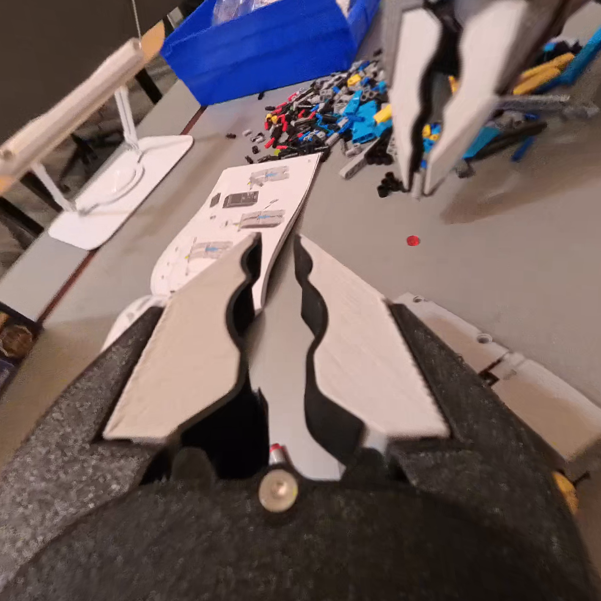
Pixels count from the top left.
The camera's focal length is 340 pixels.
Estimate the extra distance from the camera to point column 15, row 342 compared with point column 464, row 136.
A) 5.6 inches
B) 2.9 inches
C) 10.7 inches
D) 1.5 inches

A) 5.6 inches

How long would a straight line from point column 581, row 431 to point column 270, row 467 be?
A) 3.4 inches
B) 5.5 inches
C) 9.1 inches

B) 5.5 inches

Tell me how far it is between point column 343, row 455 and point column 15, row 342.
A) 15.5 inches
B) 7.1 inches

A) 15.5 inches

i need the depth for point column 349, row 113
A) 110.9 inches
B) 27.6 inches
C) 55.3 inches
D) 13.8 inches

D) 13.8 inches

